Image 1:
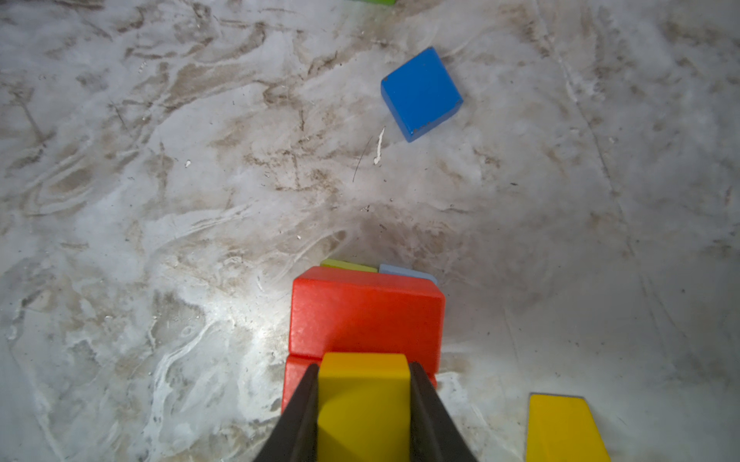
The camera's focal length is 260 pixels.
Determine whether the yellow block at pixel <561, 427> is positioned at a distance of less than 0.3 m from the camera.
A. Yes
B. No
A
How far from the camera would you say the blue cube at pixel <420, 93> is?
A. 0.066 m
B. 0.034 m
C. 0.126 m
C
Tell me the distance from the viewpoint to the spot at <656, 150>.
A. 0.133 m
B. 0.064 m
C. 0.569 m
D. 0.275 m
A
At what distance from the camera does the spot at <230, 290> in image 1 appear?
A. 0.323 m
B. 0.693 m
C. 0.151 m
C
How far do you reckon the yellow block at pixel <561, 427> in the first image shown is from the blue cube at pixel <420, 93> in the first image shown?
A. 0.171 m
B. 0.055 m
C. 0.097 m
A
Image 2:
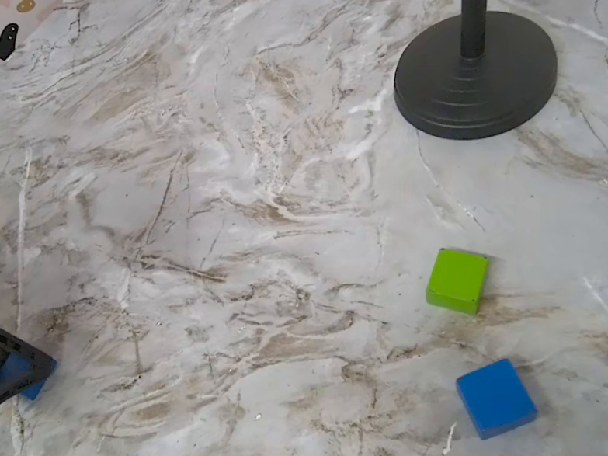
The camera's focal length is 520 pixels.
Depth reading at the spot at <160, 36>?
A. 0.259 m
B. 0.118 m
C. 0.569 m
C
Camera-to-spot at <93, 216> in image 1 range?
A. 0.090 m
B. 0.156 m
B
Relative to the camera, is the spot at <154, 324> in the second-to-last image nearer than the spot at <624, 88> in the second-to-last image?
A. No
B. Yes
A
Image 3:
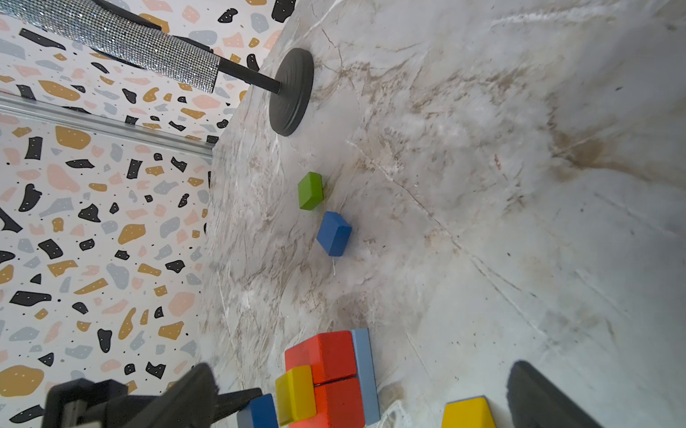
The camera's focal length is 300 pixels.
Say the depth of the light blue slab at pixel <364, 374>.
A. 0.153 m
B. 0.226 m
B
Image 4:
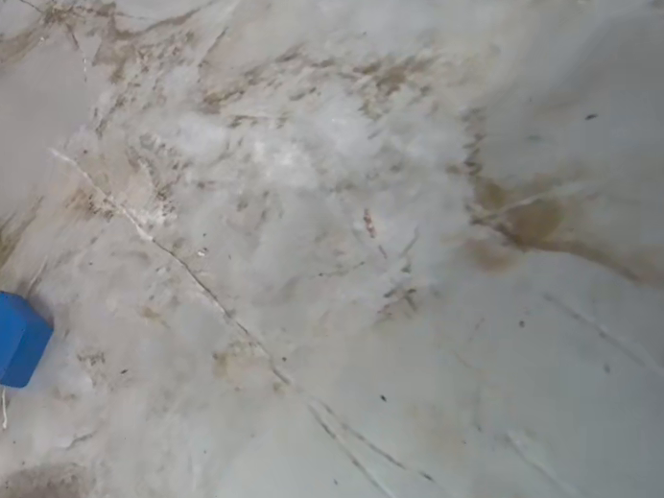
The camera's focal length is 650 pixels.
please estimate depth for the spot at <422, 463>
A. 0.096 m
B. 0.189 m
B
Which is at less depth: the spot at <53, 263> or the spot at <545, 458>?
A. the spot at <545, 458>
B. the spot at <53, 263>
A
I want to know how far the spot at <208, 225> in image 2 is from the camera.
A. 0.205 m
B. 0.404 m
B
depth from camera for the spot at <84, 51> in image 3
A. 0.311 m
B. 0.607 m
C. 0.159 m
B
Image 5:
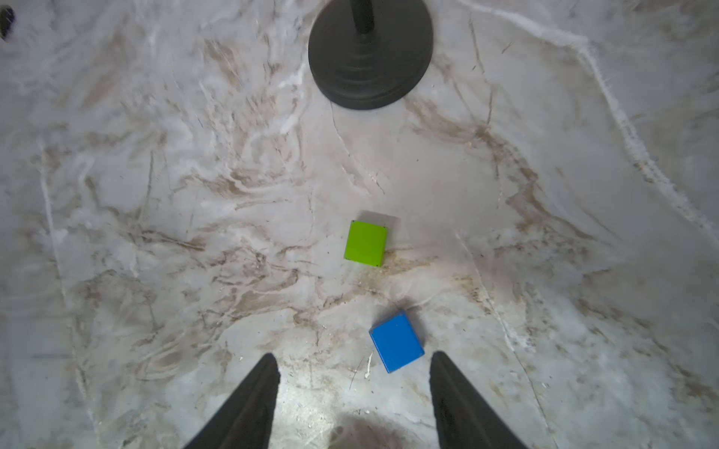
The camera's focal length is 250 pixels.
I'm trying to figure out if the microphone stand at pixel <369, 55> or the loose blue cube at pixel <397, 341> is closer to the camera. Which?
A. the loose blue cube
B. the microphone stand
A
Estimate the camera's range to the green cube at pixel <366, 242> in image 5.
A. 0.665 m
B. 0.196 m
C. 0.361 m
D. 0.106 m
B
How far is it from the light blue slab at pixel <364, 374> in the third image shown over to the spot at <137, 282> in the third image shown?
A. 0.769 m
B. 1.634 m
A
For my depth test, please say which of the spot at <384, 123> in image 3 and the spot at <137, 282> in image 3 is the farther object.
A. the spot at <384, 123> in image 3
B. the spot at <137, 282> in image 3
B
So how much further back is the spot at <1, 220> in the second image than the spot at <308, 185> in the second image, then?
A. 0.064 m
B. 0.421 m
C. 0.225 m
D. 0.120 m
A
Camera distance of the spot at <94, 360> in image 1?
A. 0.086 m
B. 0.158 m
B
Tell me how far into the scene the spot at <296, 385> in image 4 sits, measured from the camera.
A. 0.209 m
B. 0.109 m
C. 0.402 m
A
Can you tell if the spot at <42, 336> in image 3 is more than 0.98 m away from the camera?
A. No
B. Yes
A
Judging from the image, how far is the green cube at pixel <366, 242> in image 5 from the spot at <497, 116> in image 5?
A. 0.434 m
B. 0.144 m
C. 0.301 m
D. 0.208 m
B
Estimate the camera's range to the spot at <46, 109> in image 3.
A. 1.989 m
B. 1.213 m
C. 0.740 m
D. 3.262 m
C
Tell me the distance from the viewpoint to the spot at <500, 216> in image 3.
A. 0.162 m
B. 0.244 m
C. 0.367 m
A
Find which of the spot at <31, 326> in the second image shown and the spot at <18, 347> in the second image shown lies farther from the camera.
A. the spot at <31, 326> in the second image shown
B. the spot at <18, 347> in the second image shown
A
